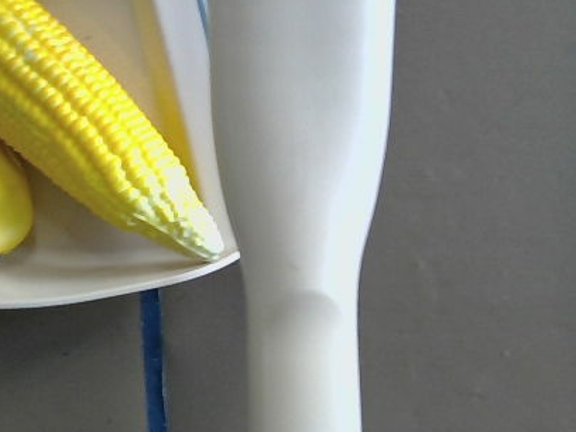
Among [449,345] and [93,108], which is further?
[449,345]

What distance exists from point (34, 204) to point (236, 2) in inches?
7.68

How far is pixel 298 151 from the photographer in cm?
12.1

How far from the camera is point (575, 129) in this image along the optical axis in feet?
0.980

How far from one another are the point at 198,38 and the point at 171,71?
0.72 inches

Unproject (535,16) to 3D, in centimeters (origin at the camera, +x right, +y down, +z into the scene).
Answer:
(10.6, -8.6, 29.5)

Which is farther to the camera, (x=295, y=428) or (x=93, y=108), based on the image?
(x=93, y=108)

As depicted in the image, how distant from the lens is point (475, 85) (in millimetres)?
299

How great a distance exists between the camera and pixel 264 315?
0.387ft

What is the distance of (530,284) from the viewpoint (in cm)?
30.6

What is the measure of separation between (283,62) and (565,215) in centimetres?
22.0

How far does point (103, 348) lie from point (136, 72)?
13.4 cm

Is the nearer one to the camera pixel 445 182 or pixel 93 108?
pixel 93 108

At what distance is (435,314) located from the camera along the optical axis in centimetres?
30.9

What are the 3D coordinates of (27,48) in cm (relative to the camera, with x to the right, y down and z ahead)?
(-9.7, -6.2, 24.1)

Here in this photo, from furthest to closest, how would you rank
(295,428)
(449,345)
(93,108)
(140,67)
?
(449,345) > (140,67) > (93,108) > (295,428)

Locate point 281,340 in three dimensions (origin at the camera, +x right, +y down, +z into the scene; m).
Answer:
(-0.001, 0.022, 0.115)

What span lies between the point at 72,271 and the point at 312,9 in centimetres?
20.3

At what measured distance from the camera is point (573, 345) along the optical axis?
0.308 m

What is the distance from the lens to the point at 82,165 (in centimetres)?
24.0

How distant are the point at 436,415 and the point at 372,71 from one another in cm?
23.0

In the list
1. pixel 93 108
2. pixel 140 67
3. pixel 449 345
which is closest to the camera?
pixel 93 108

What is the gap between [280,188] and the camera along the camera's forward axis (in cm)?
12.1
